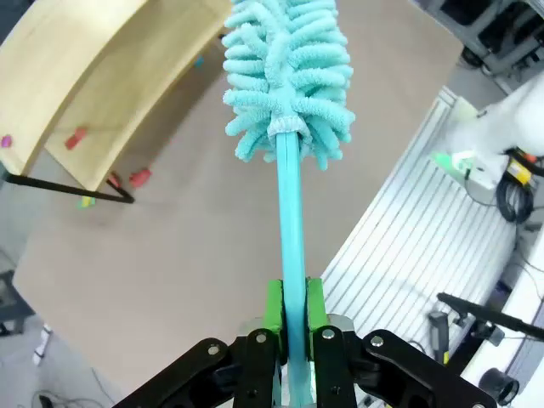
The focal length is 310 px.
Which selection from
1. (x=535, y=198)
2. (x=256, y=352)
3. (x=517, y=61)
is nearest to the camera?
(x=256, y=352)

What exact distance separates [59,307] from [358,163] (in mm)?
746

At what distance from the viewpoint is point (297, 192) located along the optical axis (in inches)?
5.26

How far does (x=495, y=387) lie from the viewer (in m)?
0.546

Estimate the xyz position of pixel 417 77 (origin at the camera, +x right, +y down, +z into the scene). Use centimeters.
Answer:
(32.9, -30.4, 61.7)

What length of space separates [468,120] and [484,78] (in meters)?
1.366

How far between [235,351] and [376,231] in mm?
695

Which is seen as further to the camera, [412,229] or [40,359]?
[40,359]

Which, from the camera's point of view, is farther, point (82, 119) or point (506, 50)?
point (506, 50)

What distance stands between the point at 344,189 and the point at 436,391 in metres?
0.546

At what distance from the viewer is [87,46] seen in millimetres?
259

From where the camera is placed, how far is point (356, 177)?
0.602 metres

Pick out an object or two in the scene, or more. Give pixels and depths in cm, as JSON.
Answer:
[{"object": "duster", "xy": [289, 76], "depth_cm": 13.0}]

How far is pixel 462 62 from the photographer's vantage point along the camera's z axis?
153.8 centimetres

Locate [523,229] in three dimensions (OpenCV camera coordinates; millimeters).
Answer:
(762, 63, 731)

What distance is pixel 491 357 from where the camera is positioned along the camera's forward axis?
62.2 cm

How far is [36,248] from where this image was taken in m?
0.580

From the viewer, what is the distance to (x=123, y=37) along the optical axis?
0.444 meters
